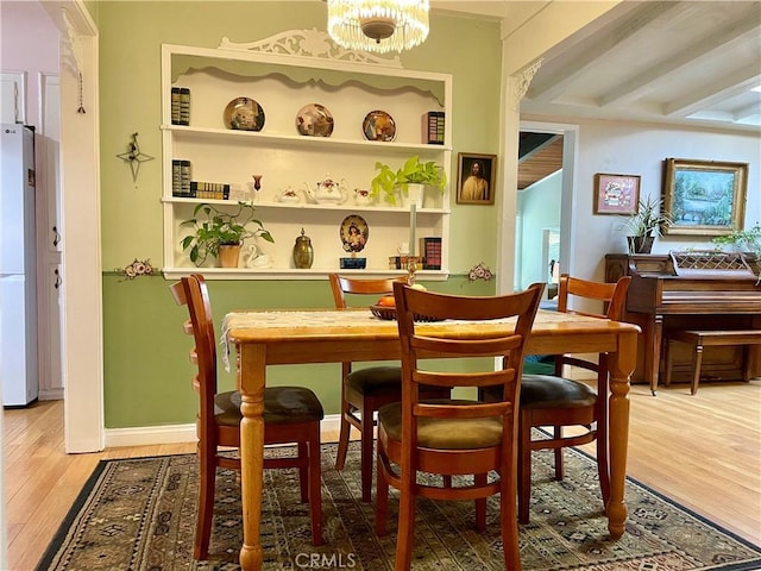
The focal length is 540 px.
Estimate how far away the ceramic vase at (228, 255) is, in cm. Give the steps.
Edges: (229, 244), (229, 268)
Actual size ≈ 13.4 cm
Size in pixels = 268 - 244 = 24 px
Distance from the camera = focal length · actual size / size in pixels = 540 · 13.4 / 24 = 301.5 cm
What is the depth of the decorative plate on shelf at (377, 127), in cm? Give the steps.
Edges: (362, 125), (396, 125)
Actual size ≈ 21.0 cm
Size in pixels = 396 - 362 = 34 px
Distance from the camera = focal length · actual size / size in pixels = 540 · 21.0 / 34 = 333.5 cm
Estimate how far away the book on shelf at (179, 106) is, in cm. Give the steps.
Edges: (181, 87), (181, 125)
Actual size ≈ 20.8 cm
Size in pixels = 125 - 87 = 38 px
Distance from the camera = focal length · actual size / size in pixels = 540 · 20.8 / 38 = 295.6 cm
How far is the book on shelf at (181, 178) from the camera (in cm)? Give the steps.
Edges: (181, 159), (181, 197)
Actual size ≈ 20.7 cm
Size in pixels = 197 - 159 = 38 px
Distance from the camera = focal length · actual size / size in pixels = 540 · 20.7 / 38 = 294.2 cm
